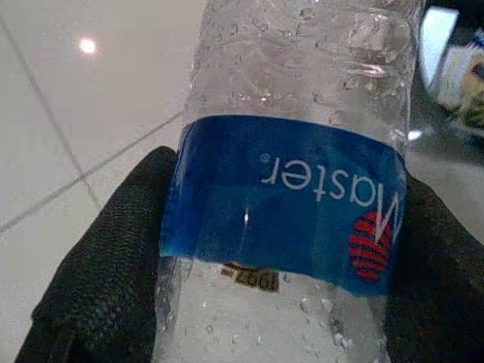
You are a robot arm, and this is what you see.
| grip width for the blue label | 0.026m |
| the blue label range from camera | 0.069m |
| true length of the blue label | 0.043m |
